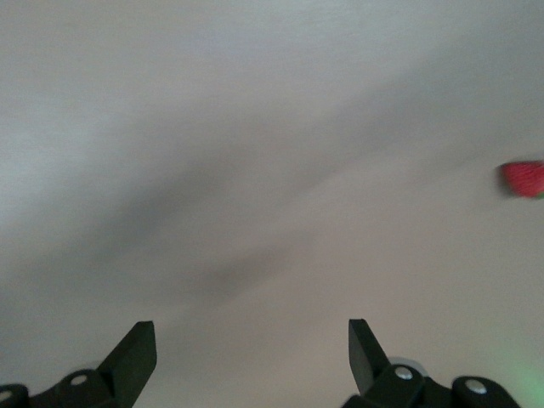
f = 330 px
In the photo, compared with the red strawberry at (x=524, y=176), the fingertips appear lower.
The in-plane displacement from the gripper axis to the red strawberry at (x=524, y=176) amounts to 0.22 meters to the right and 0.07 meters up.
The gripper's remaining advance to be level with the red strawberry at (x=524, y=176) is 0.11 meters.
